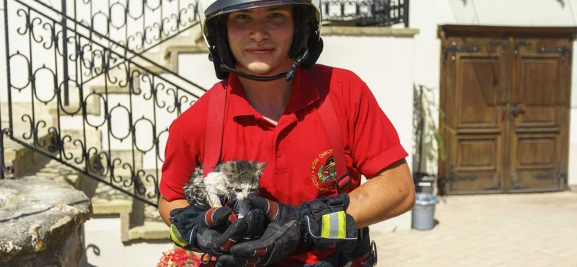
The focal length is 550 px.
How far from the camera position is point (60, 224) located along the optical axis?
3055 mm

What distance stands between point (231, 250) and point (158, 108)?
448cm

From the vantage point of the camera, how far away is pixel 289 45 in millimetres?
1879

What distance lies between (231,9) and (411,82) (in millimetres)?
4736

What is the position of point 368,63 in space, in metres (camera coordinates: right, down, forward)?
(0.89, -0.78, 6.11)

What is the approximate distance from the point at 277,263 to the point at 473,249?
4658mm

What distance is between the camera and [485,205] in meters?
7.93

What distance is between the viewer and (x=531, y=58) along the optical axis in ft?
27.5

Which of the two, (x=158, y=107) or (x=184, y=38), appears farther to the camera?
(x=184, y=38)

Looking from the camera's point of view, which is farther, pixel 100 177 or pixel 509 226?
pixel 509 226

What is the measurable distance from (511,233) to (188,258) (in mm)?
4260

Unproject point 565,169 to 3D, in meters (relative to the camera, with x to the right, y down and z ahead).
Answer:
(4.40, 0.57, 8.72)

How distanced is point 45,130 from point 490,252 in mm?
5142

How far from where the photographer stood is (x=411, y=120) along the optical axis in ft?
20.6

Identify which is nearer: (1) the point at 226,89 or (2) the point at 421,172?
(1) the point at 226,89

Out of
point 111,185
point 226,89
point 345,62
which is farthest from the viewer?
point 345,62

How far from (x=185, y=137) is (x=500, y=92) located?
24.2ft

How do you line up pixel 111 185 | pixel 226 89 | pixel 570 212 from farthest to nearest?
pixel 570 212, pixel 111 185, pixel 226 89

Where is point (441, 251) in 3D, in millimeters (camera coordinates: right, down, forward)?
(1645, 1272, 5930)

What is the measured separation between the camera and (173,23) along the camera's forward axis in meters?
8.04

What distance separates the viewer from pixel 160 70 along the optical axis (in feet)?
19.5

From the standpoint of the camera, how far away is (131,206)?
4.86m

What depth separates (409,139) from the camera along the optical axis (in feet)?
20.8
